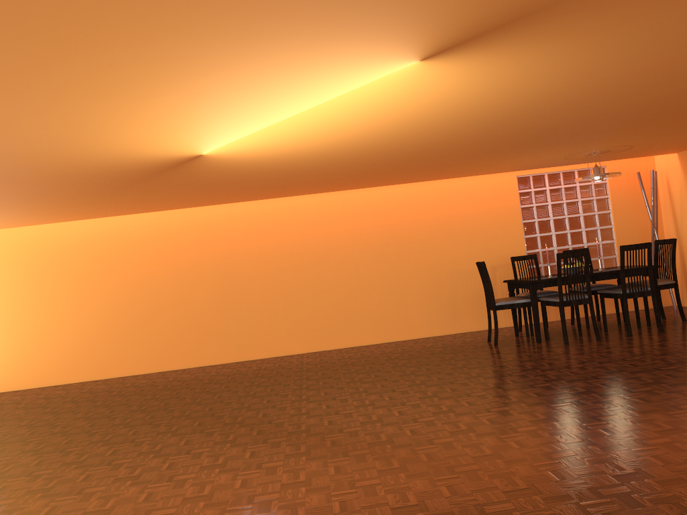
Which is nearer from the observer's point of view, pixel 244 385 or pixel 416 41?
pixel 416 41

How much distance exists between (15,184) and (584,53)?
353 centimetres

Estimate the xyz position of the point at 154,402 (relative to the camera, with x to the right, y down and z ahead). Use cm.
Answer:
(-153, 117, 481)

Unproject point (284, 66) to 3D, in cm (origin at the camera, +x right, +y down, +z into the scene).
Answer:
(-23, -75, 234)

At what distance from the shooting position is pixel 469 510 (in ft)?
6.84

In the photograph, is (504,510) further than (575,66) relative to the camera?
No

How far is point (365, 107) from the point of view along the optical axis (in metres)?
3.10

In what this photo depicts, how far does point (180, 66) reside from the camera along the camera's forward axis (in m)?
2.21

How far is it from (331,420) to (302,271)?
326 cm

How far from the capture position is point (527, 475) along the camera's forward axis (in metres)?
2.34

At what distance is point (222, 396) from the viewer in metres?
4.72

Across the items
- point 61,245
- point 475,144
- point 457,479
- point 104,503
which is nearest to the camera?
point 457,479

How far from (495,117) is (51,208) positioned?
381cm

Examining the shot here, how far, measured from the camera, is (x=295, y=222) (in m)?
6.70

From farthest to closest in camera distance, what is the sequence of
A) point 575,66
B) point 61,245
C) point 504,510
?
1. point 61,245
2. point 575,66
3. point 504,510

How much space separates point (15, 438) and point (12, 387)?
8.91ft

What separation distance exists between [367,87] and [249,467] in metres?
1.89

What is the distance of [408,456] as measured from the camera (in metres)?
2.74

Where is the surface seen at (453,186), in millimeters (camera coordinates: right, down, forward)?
(1267, -812, 6828)

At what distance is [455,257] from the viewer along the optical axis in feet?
22.3

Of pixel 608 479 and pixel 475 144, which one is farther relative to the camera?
pixel 475 144

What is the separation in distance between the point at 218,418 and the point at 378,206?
3.47 m

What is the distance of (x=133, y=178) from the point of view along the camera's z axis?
4.24m
